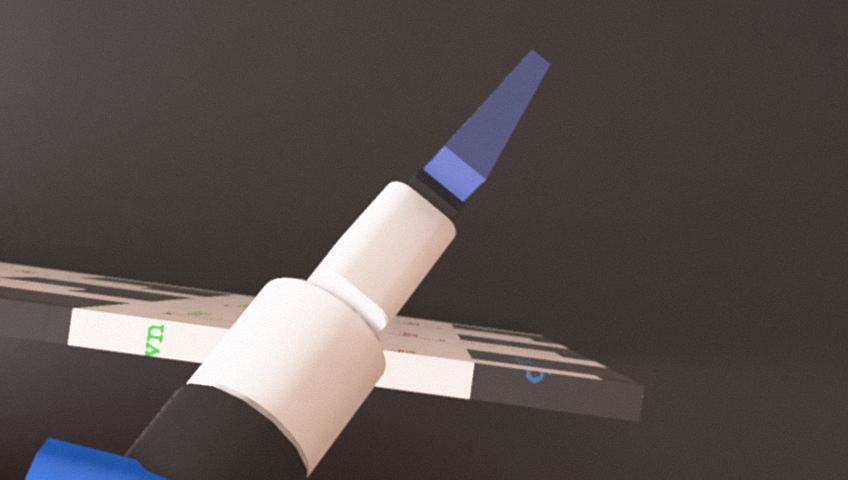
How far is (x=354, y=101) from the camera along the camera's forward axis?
204.7cm

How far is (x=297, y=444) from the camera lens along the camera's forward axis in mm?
771

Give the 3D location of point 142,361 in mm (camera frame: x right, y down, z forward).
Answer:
(-290, 125, 2041)

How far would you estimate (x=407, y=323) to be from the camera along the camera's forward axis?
178.2 cm

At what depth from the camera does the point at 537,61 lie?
0.86 meters

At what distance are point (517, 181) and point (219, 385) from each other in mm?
1291

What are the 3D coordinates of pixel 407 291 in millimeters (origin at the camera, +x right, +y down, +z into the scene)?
(-7, 21, 800)

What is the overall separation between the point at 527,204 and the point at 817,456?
1.299ft

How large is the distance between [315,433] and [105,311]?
1.164 ft

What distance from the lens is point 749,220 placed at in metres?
2.04

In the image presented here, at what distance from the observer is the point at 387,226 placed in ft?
2.64

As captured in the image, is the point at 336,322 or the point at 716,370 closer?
the point at 336,322

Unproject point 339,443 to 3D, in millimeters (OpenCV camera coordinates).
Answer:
(-87, 210, 2040)

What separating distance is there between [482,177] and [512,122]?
1.67 inches

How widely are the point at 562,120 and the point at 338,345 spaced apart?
4.204 ft

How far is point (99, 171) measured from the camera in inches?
80.52

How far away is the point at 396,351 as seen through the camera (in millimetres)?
1094

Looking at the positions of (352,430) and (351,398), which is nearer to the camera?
(351,398)

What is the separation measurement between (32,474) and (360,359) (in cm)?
14.1

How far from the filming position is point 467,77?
204.7cm
